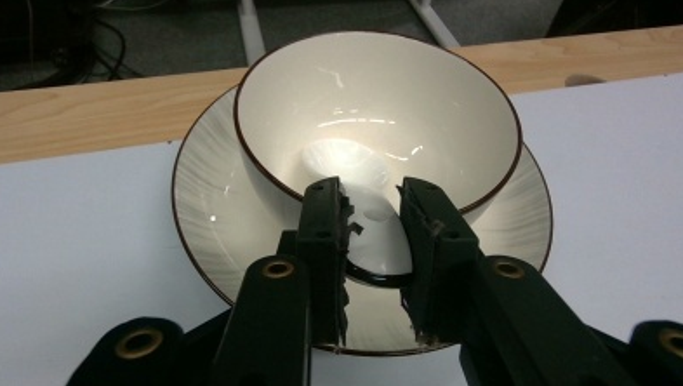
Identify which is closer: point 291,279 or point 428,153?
point 291,279

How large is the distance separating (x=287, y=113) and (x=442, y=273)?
0.122 m

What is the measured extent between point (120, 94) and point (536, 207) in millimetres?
289

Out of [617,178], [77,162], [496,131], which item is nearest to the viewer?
[496,131]

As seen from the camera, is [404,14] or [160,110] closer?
[160,110]

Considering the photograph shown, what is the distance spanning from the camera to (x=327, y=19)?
155.0 cm

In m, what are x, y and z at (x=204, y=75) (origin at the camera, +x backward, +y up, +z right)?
(-0.301, 0.094, -0.110)

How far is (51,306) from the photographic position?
0.164m

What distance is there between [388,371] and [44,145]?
0.254m

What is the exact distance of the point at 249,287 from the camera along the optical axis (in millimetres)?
67

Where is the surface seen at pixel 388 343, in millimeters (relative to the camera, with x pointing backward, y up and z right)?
(-138, -55, 17)

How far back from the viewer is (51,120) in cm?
25.7

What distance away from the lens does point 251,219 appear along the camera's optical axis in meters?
0.188

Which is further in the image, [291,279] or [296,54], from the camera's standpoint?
[296,54]

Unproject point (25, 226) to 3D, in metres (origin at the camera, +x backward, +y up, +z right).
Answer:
(-0.186, -0.017, -0.160)

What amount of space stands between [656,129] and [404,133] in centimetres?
21.2

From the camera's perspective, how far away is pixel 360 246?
96mm

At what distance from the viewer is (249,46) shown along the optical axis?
1.334 m

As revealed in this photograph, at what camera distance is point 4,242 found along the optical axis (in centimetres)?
18.0

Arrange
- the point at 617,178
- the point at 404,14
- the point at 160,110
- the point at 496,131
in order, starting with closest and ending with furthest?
the point at 496,131
the point at 617,178
the point at 160,110
the point at 404,14

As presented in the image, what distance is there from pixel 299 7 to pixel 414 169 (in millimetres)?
1605

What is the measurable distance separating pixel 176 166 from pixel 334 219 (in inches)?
4.67

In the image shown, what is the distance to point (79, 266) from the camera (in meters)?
0.176
